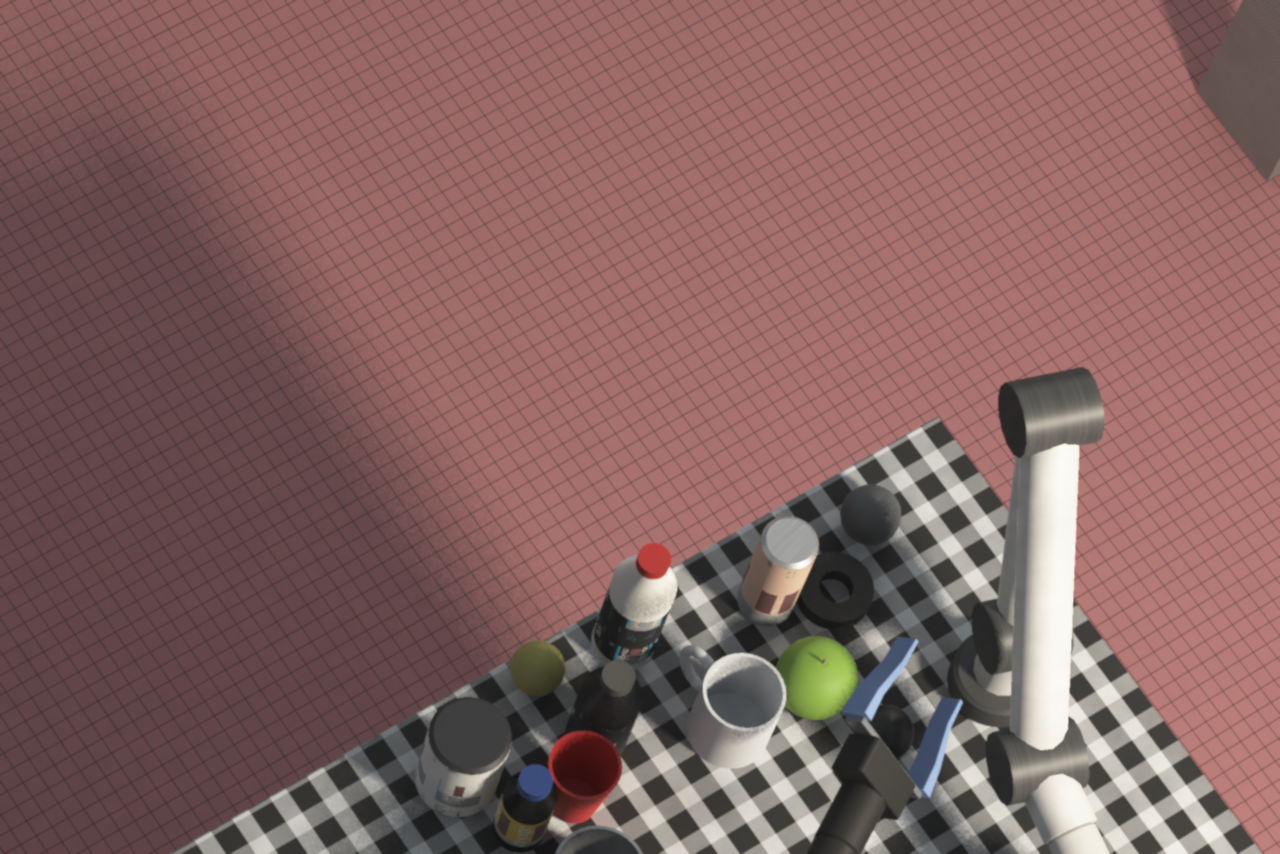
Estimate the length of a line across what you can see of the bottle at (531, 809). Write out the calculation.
True size ≈ 4.7 cm
Edges: (500, 799), (550, 816)
Size in the image = √((550 - 500)² + (816 - 799)²) = 53 px
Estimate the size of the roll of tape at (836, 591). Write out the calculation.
True size ≈ 6.4 cm
Edges: (806, 578), (869, 606)
Size in the image = √((869 - 806)² + (606 - 578)²) = 69 px
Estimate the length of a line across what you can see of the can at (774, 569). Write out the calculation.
True size ≈ 5.2 cm
Edges: (751, 559), (804, 582)
Size in the image = √((804 - 751)² + (582 - 559)²) = 58 px
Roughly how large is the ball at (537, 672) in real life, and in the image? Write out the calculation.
True size ≈ 5.0 cm
Edges: (537, 640), (537, 695)
Size in the image = 695 - 640 = 55 px
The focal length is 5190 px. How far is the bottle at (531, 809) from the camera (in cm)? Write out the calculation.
Depth = focal length × true size / size in the image = 5190 × 4.7 / 53 = 460.2 cm
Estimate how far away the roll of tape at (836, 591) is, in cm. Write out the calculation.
Depth = focal length × true size / size in the image = 5190 × 6.4 / 69 = 481.4 cm
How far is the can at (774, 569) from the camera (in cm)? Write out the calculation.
Depth = focal length × true size / size in the image = 5190 × 5.2 / 58 = 465.3 cm
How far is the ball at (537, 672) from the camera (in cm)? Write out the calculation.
Depth = focal length × true size / size in the image = 5190 × 5.0 / 55 = 471.8 cm
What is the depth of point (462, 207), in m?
5.952
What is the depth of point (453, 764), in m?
4.555
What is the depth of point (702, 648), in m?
4.763
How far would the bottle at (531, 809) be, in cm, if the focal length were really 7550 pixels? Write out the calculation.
Depth = focal length × true size / size in the image = 7550 × 4.7 / 53 = 669.5 cm
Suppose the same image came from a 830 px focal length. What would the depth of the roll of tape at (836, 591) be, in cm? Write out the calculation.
Depth = focal length × true size / size in the image = 830 × 6.4 / 69 = 77.0 cm
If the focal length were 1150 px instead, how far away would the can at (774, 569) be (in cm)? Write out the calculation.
Depth = focal length × true size / size in the image = 1150 × 5.2 / 58 = 103.1 cm
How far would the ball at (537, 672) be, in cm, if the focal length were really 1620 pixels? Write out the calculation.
Depth = focal length × true size / size in the image = 1620 × 5.0 / 55 = 147.3 cm
